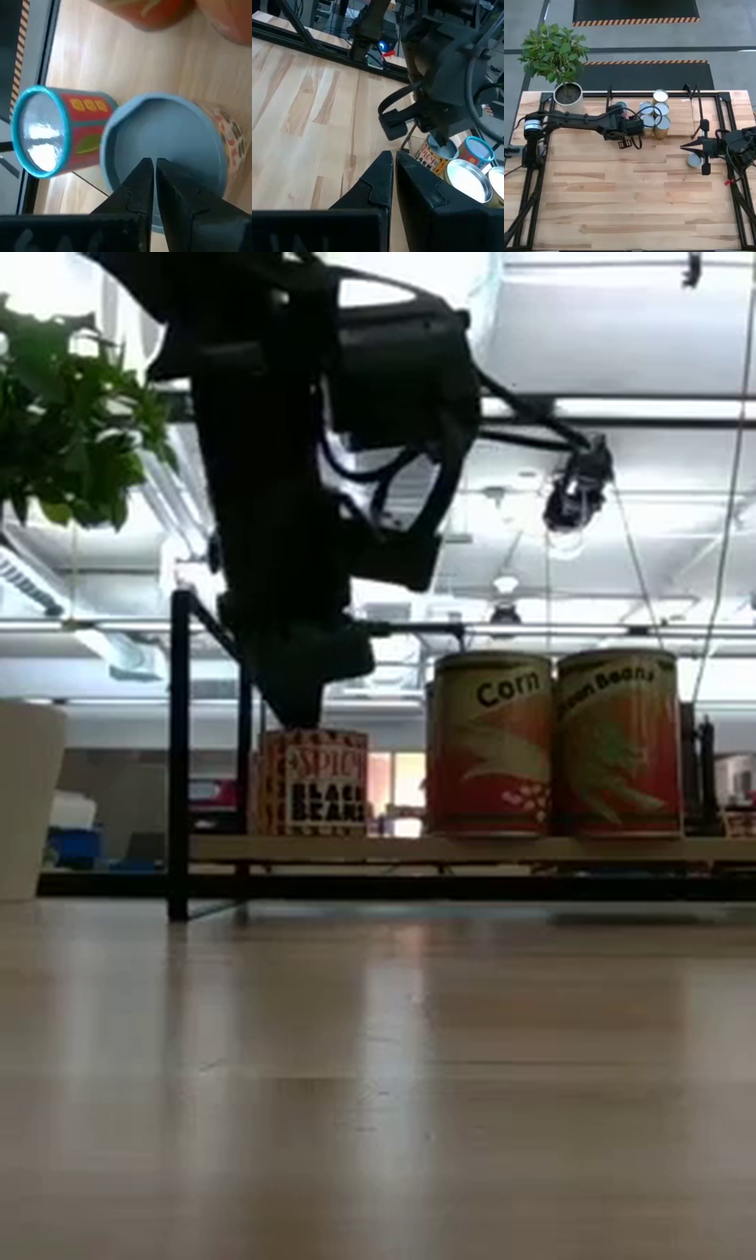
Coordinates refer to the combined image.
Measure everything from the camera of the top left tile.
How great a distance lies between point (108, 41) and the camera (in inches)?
7.27

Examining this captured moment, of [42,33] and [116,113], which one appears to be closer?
[116,113]

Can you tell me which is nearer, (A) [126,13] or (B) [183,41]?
(A) [126,13]

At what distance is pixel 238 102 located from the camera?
0.431ft

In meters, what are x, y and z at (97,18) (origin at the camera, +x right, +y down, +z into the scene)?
(-0.023, -0.089, 0.190)

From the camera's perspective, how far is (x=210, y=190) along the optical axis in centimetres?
8.8

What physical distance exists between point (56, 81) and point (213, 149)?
0.177 m

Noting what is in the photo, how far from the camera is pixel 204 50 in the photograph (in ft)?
0.463

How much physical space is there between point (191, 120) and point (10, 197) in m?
2.269

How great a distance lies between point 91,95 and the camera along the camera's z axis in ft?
0.552

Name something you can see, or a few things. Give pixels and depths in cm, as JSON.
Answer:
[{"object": "short can", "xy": [188, 140], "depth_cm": 9.6}, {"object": "teal-rimmed can", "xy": [44, 140], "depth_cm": 15.1}]

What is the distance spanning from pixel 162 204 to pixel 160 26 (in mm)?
113

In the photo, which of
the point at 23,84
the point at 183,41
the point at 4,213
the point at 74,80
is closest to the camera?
the point at 183,41

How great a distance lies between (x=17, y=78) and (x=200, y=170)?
78.30 inches

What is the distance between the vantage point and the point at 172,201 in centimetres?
7.4

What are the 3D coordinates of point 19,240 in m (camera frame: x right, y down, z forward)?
(-0.017, 0.018, 0.036)

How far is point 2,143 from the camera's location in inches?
8.66

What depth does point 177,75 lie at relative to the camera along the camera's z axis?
15.2cm
